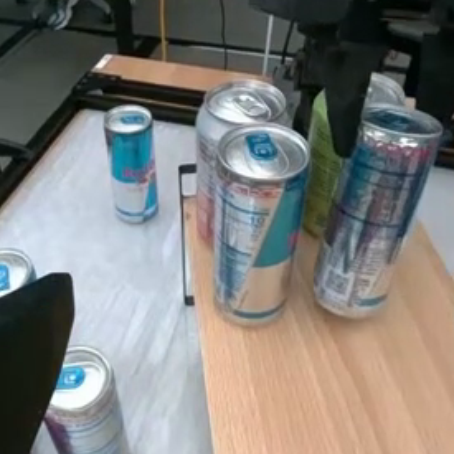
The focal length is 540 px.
will need to grip the silver-blue can @ (129,119), how wide is it
(Unit: mm)
=> About 47 millimeters
Let me know the depth of the green can @ (385,91). (Unit: mm)
=> About 362 millimeters
Need the silver-blue can @ (129,119)'s length. (Unit: mm)
=> About 138 millimeters
Tell me: the silver-blue can @ (129,119) or the silver can @ (85,418), which is nearer the camera?
=> The silver can
How far does the green can @ (385,91) sit from the silver-blue can @ (129,119)? (Unit: mm)
=> About 299 millimeters
